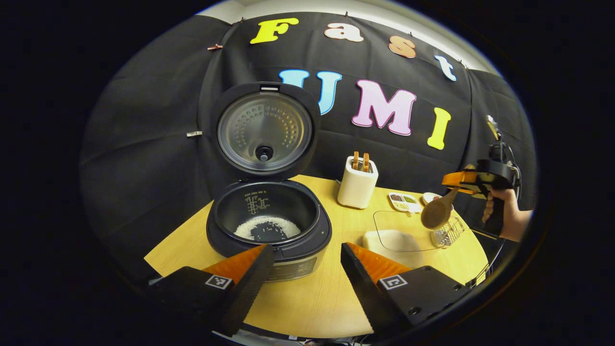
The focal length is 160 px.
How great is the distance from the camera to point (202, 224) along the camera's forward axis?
0.37 meters

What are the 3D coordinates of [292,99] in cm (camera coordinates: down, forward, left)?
(-16.9, 26.5, 3.0)

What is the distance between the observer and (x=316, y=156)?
0.81 metres

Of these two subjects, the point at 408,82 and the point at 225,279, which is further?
the point at 408,82

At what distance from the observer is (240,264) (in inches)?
3.67

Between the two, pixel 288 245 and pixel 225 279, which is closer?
pixel 225 279

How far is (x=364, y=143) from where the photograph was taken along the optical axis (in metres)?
0.77

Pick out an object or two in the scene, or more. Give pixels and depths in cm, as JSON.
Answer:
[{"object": "open rice cooker", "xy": [268, 216], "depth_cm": 40.1}]

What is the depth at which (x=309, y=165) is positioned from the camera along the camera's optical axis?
83.7 cm

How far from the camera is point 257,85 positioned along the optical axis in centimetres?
22.3

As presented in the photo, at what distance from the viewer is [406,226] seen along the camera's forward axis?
0.46 m

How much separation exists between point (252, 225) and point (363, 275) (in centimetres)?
33.8

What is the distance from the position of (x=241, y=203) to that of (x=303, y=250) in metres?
0.22

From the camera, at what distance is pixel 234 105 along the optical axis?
0.24 m

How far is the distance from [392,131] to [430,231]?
0.60 metres

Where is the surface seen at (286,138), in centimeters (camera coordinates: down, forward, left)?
(-9.7, 33.9, 5.0)

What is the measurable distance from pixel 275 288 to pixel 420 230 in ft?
1.70

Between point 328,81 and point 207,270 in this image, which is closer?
point 207,270
